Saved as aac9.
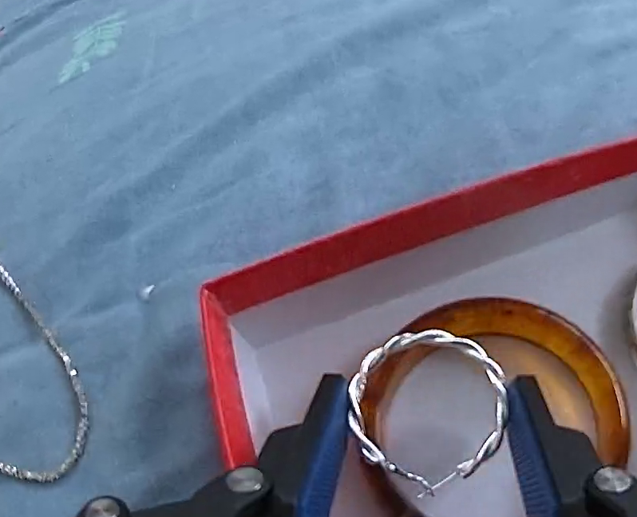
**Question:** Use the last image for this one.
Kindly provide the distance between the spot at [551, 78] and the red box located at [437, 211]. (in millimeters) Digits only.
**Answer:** 125

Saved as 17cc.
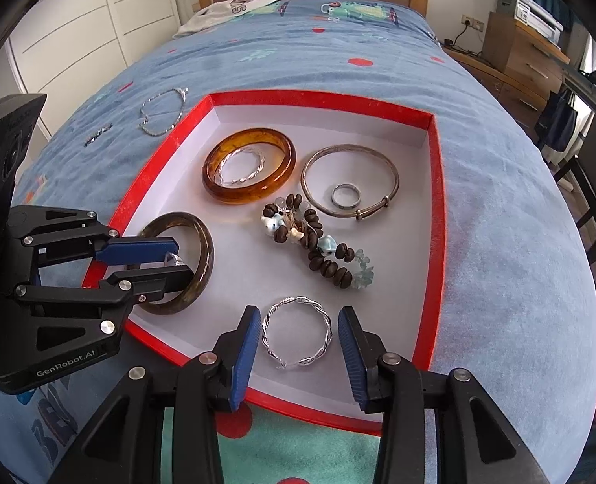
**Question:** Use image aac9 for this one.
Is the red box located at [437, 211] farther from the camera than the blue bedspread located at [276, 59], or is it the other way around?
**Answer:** blue bedspread

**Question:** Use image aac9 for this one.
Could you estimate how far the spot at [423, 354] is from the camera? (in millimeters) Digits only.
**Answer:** 134

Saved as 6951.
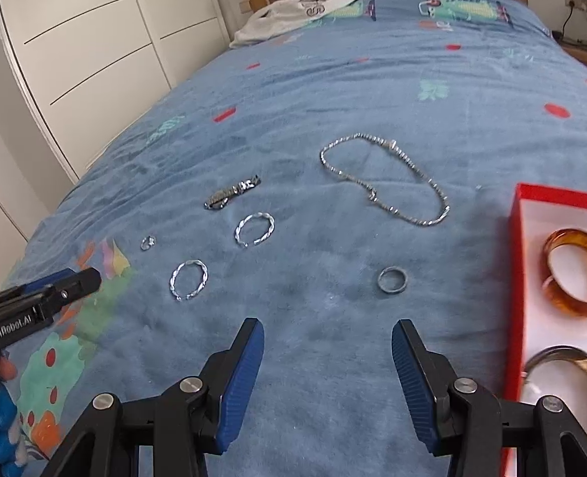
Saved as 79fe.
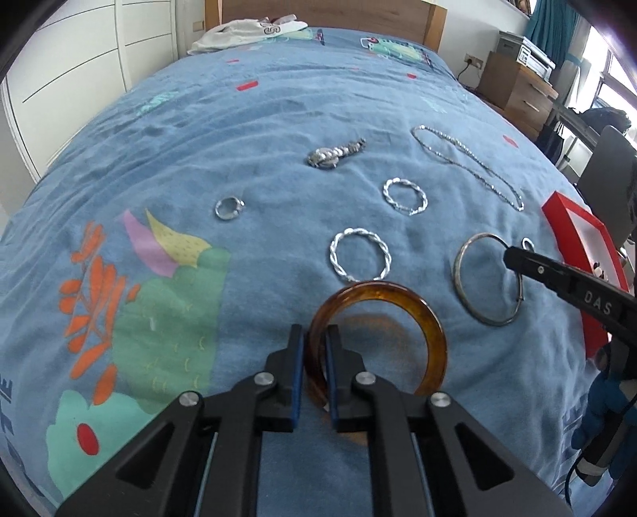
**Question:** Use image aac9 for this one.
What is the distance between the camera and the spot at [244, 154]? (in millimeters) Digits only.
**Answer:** 200

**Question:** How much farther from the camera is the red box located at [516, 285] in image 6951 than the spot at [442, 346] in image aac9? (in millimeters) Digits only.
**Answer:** 24

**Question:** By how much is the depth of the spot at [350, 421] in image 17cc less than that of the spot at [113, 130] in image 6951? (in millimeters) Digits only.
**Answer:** 1050

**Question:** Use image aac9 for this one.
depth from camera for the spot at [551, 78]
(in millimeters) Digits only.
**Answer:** 196

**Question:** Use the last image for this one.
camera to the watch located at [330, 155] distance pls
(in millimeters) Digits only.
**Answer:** 200

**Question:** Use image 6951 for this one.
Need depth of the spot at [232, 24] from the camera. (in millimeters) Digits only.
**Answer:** 1683

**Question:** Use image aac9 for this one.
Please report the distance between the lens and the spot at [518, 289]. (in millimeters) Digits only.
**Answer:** 139

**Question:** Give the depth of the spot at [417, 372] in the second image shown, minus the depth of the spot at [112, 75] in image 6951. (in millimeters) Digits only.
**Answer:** -981

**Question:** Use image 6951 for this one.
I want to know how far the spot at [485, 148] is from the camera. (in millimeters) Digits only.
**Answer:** 275

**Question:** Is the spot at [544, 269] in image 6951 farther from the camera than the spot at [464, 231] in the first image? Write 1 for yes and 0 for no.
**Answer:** 1

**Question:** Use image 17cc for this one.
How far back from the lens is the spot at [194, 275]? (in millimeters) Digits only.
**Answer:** 138

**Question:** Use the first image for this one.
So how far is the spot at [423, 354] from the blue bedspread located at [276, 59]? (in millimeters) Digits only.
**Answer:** 179

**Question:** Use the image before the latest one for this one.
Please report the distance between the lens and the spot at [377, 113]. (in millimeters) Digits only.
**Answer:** 372

